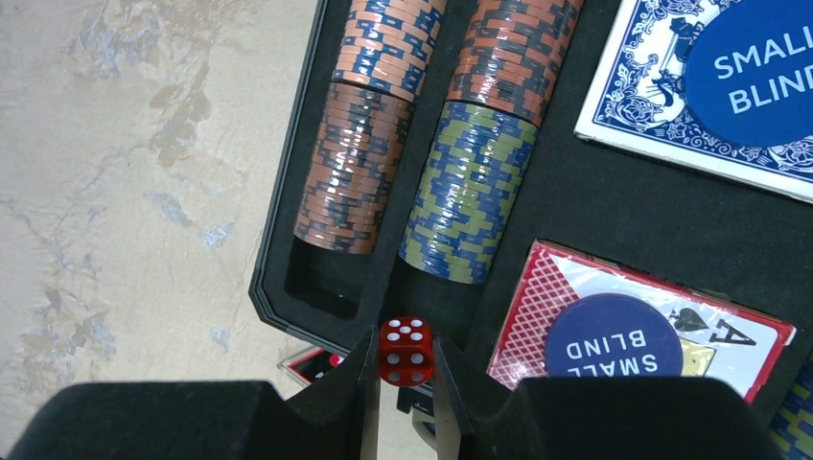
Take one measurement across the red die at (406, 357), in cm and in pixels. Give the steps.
Physical size ≈ 2.2 cm
Endpoints: (406, 317), (406, 386)
Apparent size = 386 − 317 = 69 px
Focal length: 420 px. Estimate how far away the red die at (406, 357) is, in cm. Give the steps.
Depth = focal length × physical size ÷ apparent size = 420 × 2.2 ÷ 69 = 13.4 cm
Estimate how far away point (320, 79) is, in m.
0.185
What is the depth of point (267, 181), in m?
0.258
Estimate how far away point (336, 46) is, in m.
0.180
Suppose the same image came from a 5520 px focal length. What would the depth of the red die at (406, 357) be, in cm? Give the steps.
Depth = focal length × physical size ÷ apparent size = 5520 × 2.2 ÷ 69 = 176.0 cm
